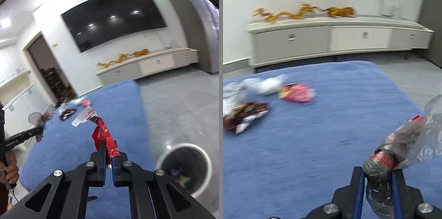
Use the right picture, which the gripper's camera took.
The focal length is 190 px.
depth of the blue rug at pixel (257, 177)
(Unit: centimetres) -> Seen from the camera, the blue rug at pixel (257, 177) lies at a depth of 25.8 cm.
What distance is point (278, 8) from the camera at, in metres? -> The depth of point (278, 8) is 1.399 m.
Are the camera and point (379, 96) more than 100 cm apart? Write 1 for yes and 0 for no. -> 0
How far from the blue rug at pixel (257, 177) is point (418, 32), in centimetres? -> The distance separating point (418, 32) and the blue rug at pixel (257, 177) is roughly 199.7 cm.
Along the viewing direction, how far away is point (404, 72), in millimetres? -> Along the camera's viewing axis, point (404, 72) is 1661 mm out.
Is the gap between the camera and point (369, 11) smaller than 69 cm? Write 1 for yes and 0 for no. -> 0
